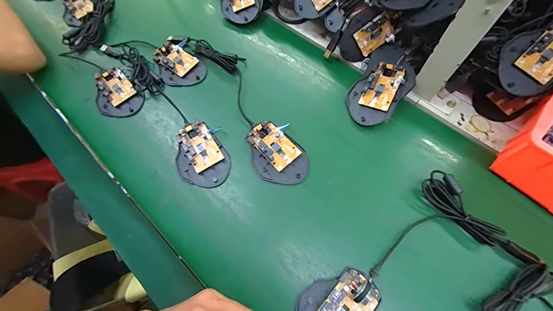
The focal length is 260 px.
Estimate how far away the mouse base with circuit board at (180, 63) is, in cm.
45.4
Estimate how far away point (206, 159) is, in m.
0.37
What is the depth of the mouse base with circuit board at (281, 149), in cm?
37.1
